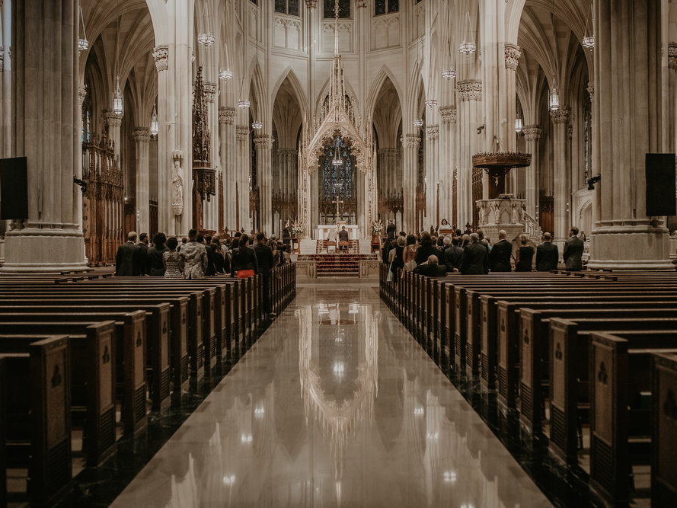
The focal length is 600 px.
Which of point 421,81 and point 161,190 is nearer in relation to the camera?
point 161,190

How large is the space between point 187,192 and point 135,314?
1438 centimetres

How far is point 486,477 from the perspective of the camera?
3.28 meters

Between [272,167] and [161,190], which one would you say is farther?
[272,167]

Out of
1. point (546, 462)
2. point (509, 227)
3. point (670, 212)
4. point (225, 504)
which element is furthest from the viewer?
point (509, 227)

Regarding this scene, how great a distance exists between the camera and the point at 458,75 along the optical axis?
22.6 m

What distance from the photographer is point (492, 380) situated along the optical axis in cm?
539

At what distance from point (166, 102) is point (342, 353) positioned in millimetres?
13393

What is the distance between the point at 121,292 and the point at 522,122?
3057 cm

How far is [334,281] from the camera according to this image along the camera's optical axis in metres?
22.1

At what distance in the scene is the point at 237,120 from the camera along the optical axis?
31359 mm

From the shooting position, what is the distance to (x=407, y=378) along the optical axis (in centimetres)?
583

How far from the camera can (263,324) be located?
398 inches

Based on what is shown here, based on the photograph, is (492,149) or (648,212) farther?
(492,149)

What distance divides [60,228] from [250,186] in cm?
2769

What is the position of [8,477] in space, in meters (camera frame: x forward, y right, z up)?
(3.26, -1.80, -1.22)

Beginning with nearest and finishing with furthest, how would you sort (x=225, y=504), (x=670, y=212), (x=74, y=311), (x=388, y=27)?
(x=225, y=504) < (x=74, y=311) < (x=670, y=212) < (x=388, y=27)

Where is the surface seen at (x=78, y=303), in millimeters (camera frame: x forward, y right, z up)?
(5099, -2218, -422)

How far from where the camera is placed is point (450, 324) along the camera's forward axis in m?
7.05

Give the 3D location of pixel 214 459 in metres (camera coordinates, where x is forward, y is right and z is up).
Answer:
(3.58, -0.75, -1.24)

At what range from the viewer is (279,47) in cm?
3621

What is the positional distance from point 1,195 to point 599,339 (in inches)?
415

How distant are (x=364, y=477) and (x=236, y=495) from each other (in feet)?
2.35
